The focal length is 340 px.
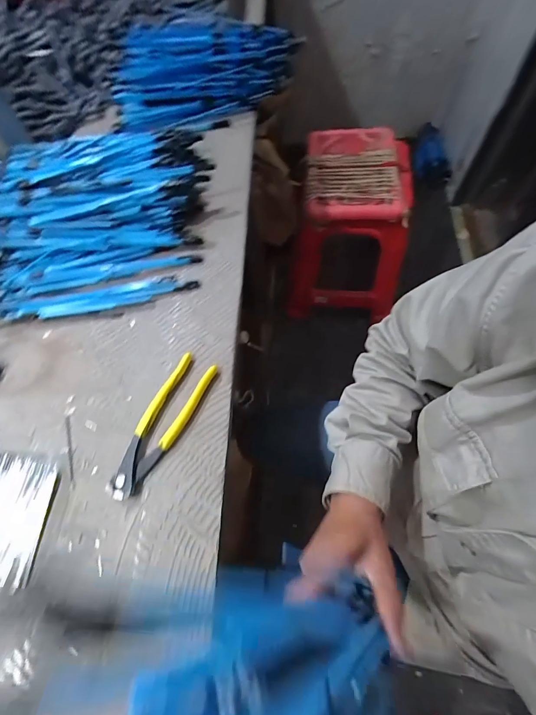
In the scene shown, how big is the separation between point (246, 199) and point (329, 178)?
476mm

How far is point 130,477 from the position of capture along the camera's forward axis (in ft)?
1.163

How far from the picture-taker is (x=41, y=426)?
15.74 inches

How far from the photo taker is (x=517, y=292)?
22.2 cm

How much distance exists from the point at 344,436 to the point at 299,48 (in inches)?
24.90

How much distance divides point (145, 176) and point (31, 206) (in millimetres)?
158

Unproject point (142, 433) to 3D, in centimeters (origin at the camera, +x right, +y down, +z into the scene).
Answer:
(-13.8, 8.3, 37.5)

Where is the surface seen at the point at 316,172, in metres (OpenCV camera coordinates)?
(0.125, -0.481, 0.889)

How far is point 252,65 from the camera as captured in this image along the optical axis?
563 mm

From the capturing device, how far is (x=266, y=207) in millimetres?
1128

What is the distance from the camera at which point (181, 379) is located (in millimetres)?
409

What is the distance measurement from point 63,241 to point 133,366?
0.202m

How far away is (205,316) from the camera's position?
1.462 ft

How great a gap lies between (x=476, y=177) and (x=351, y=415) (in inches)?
56.36

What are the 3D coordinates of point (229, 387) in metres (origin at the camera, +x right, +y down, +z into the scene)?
(-0.045, 0.035, 0.400)

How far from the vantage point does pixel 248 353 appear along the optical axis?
1.031 meters

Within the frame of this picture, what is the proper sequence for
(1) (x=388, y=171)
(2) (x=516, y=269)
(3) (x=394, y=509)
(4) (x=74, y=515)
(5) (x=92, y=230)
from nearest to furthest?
(2) (x=516, y=269)
(4) (x=74, y=515)
(3) (x=394, y=509)
(5) (x=92, y=230)
(1) (x=388, y=171)

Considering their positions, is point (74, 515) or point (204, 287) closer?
point (74, 515)

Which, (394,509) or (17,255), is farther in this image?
(17,255)

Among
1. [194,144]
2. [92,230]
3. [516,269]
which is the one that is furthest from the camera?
[194,144]

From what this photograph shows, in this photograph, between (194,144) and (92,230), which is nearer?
(92,230)

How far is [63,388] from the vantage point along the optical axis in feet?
1.365

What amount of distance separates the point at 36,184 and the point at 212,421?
1.329 feet
